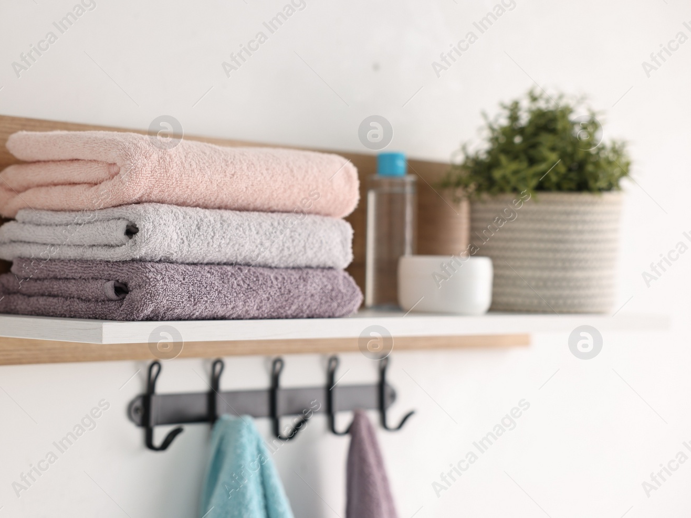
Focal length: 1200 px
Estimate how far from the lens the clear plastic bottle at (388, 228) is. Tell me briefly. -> The depth of the clear plastic bottle at (388, 228) is 1291 millimetres.
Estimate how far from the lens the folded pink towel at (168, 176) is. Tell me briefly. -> The depth of the folded pink towel at (168, 176) is 978 millimetres.
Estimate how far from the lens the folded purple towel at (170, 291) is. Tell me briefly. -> The depth of the folded purple towel at (170, 291) is 960 millimetres.
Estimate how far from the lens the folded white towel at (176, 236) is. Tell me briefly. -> The depth of the folded white towel at (176, 236) is 974 millimetres.
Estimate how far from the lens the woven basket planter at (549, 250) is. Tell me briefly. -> The depth of the woven basket planter at (549, 250) is 1263 millimetres.
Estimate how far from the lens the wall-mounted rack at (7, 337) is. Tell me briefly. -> The depth of the wall-mounted rack at (7, 337) is 1031 millimetres.
